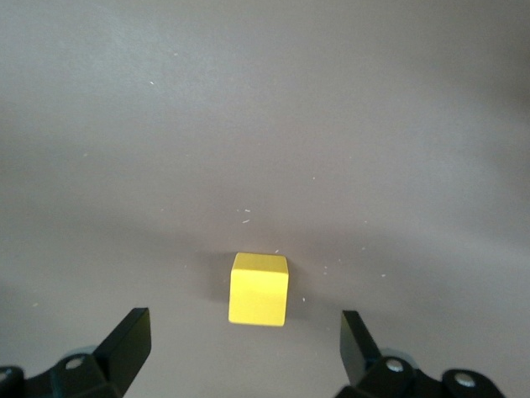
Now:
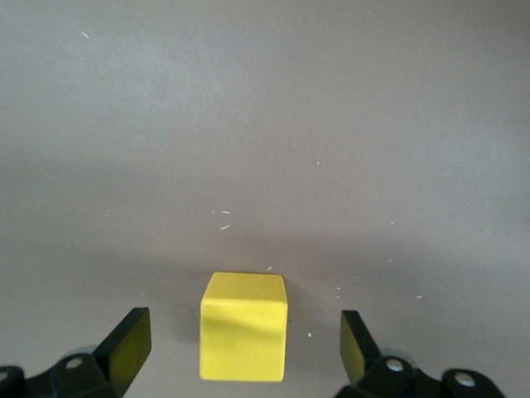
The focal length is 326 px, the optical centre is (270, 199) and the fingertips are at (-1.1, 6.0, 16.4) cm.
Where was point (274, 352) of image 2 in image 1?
[278, 308]
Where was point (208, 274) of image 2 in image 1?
[232, 254]
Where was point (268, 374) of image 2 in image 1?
[274, 321]
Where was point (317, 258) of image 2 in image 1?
[311, 245]
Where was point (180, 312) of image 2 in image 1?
[211, 280]
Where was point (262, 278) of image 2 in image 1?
[271, 258]
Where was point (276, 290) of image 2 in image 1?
[281, 266]
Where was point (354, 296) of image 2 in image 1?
[337, 273]
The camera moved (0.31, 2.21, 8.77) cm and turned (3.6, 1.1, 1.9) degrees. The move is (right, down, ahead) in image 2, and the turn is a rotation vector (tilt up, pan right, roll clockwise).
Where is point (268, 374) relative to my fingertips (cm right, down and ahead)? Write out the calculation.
Match in image 1: (274, 321)
Lens distortion: small
With the camera's turn undone = (274, 321) rotated by (-3.6, -1.1, -1.9) degrees = (272, 345)
Disparity in y = 345 − 374 = -29 px
Pixels from centre = 345 − 199 = 146 px
Depth = (focal length × move down − pixels from centre × move ahead) / disparity = (326 × 2.21 − 146 × 8.77) / (-29) = (720.46 − 1280.42) / (-29) = -559.96 / (-29) = 19.3 cm
Right of the camera = (x − centre x) × depth / focal length = (268 − 270) × 19.3 / 326 = -0.1 cm
Down from the camera = (y − centre y) × depth / focal length = (374 − 199) × 19.3 / 326 = 10.4 cm
From the fingertips = (right, down, depth) − fingertips = (-0.1, 10.4, 19.3) − (-1.1, 6.0, 16.4) = (1.0, 4.4, 2.9) cm
Between the fingers? no
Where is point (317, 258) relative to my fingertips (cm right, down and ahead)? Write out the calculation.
Match in image 1: (311, 245)
Lens distortion: small
With the camera's turn undone = (311, 245) rotated by (-3.6, -1.1, -1.9) degrees = (307, 265)
Disparity in x = 307 − 317 = -10 px
Pixels from centre = 307 − 270 = 37 px
Depth = (focal length × move right − pixels from centre × move ahead) / disparity = (326 × 0.31 − 37 × 8.77) / (-10) = (101.06 − 324.49) / (-10) = -223.43 / (-10) = 22.3 cm
Right of the camera = (x − centre x) × depth / focal length = (317 − 270) × 22.3 / 326 = 3.2 cm
Down from the camera = (y − centre y) × depth / focal length = (258 − 199) × 22.3 / 326 = 4.0 cm
From the fingertips = (right, down, depth) − fingertips = (3.2, 4.0, 22.3) − (-1.1, 6.0, 16.4) = (4.3, -2.0, 5.9) cm
Between the fingers? no
